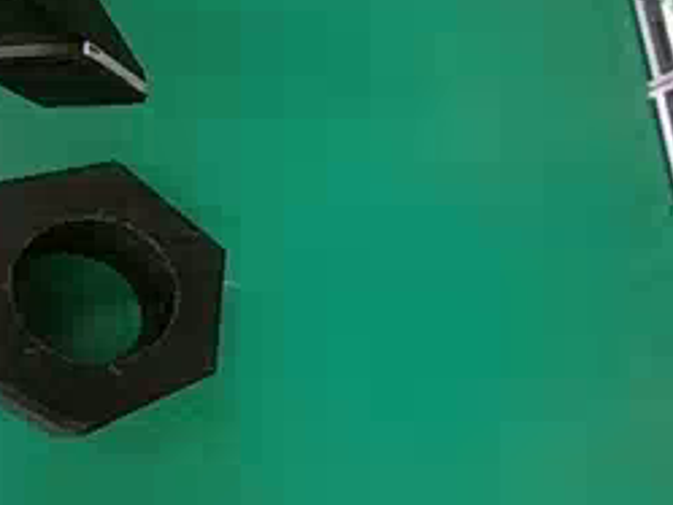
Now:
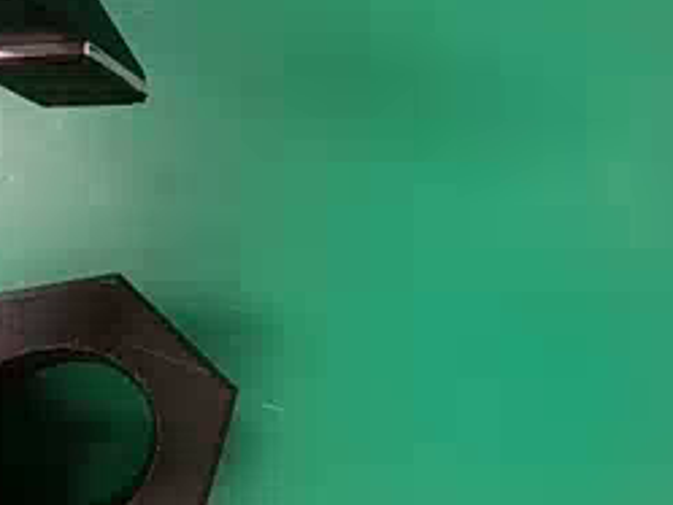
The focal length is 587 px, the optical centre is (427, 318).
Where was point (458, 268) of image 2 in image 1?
[358, 166]
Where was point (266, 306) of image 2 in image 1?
[213, 200]
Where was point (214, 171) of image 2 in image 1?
[149, 86]
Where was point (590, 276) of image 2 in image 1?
[458, 171]
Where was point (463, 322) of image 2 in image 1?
[369, 209]
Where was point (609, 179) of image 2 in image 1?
[462, 92]
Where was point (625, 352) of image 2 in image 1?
[491, 229]
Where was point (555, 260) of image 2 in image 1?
[430, 158]
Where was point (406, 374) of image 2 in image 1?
[332, 251]
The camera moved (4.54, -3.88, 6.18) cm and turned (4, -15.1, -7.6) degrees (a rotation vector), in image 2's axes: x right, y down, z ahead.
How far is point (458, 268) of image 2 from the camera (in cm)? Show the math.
In image 1: (358, 166)
Lens distortion: small
Corrected for the turn = (358, 166) rotated by (-4, 15.1, 7.6) degrees = (531, 211)
Disparity in x = 531 - 458 = 73 px
Pixels from centre = 531 - 427 = 104 px
Depth = (focal length * move right - pixels from centre * move ahead) / disparity = (587 * 4.54 - 104 * 6.18) / 73 = (2664.98 - 642.72) / 73 = 2022.26 / 73 = 27.7 cm
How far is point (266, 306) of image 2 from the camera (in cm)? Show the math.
In image 1: (213, 200)
Lens distortion: small
Corrected for the turn = (213, 200) rotated by (-4, 15.1, 7.6) degrees = (391, 232)
Disparity in x = 391 - 266 = 125 px
Pixels from centre = 391 - 427 = -36 px
Depth = (focal length * move right - pixels from centre * move ahead) / disparity = (587 * 4.54 - (-36) * 6.18) / 125 = (2664.98 - (-222.48)) / 125 = 2887.46 / 125 = 23.1 cm
